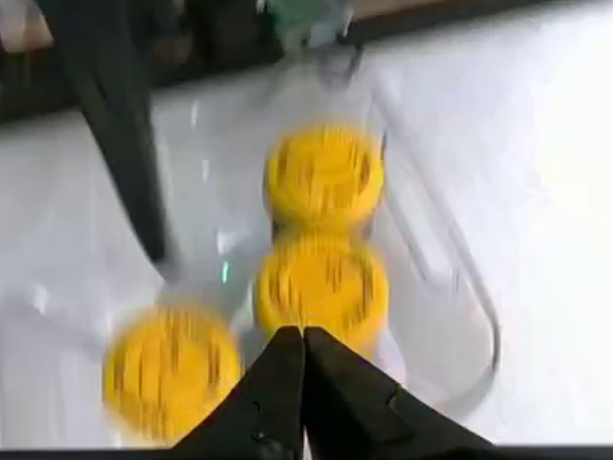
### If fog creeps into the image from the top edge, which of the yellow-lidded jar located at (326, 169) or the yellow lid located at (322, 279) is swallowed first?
The yellow-lidded jar

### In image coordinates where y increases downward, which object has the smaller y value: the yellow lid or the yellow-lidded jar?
The yellow-lidded jar

